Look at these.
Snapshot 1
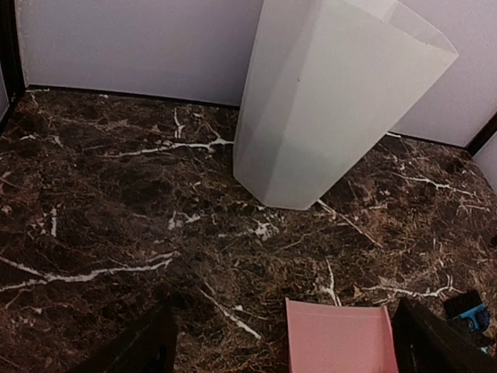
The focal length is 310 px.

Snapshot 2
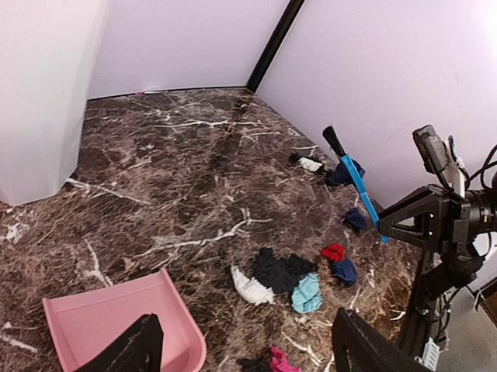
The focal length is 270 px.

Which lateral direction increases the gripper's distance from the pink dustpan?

right

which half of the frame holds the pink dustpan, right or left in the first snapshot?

right

